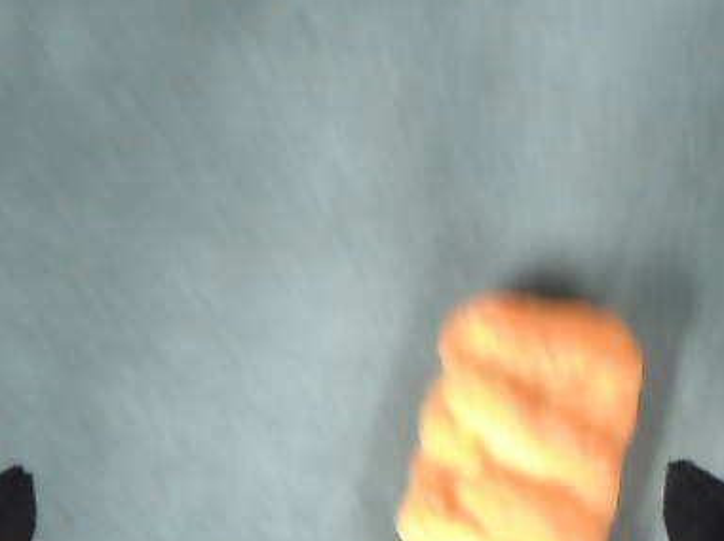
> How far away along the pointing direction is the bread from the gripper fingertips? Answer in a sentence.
Only counting the approach direction, the bread is forward of the fingertip plane by 87 millimetres.
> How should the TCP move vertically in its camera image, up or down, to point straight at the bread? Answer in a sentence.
Pointing the TCP at the bread means moving it in the image down.
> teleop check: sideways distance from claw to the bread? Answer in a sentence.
The lateral shift required before the jaws line up with the bread is 43 millimetres to the right.
